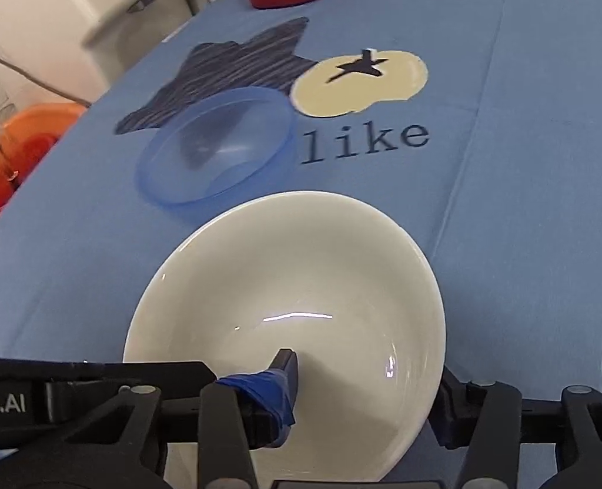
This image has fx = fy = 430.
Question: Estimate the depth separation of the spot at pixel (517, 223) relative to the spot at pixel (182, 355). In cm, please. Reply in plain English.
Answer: The extra depth of the spot at pixel (517, 223) over the spot at pixel (182, 355) is 5.8 centimetres.

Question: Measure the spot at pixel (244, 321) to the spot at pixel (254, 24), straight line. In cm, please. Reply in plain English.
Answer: Measured in 3D, the distance from the spot at pixel (244, 321) to the spot at pixel (254, 24) is 40.5 centimetres.

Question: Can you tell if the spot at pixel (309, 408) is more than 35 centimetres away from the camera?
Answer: No.

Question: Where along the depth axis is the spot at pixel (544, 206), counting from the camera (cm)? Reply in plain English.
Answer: The spot at pixel (544, 206) appears at a camera distance of 20.8 centimetres.

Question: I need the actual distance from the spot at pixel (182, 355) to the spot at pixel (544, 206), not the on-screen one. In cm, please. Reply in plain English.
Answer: The vector from the spot at pixel (182, 355) to the spot at pixel (544, 206) has a length of 19.1 centimetres.

